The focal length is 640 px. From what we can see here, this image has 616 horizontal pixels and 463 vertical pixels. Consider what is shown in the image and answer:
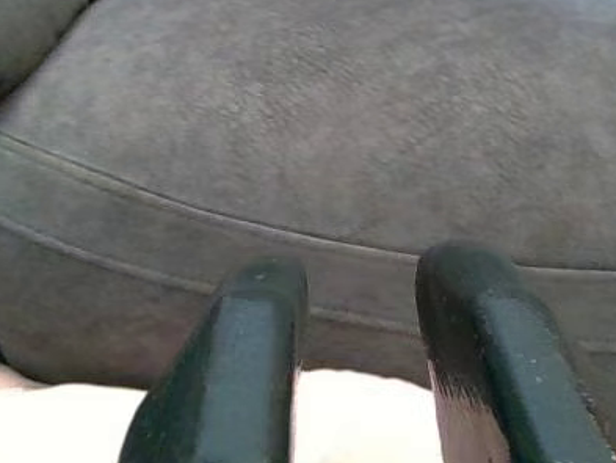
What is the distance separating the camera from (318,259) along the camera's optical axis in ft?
0.968

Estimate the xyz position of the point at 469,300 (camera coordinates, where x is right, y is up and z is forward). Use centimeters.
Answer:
(1.9, -0.8, 7.6)

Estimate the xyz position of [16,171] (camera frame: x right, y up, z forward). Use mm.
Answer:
(-141, 29, 305)

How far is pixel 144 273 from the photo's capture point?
31.0 cm

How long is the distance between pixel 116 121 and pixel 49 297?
98 millimetres

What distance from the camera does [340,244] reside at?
0.292m

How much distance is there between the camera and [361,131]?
0.969 ft

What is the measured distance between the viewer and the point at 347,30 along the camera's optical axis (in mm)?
330

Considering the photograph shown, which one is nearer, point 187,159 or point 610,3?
point 187,159

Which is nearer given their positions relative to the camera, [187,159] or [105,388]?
[187,159]

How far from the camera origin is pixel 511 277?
8.4 cm

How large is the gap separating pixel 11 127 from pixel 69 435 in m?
0.154

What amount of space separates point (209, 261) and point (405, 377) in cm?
11.3

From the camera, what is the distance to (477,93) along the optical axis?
301 mm

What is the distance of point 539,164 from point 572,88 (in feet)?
0.155

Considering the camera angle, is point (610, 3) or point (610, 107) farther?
point (610, 3)

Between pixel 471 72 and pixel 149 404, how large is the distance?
27.7cm

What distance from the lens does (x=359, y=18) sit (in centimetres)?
33.7

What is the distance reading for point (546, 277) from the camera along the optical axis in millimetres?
286

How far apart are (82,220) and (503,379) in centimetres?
27.3

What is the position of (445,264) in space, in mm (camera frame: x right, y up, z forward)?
(20, -4, 90)
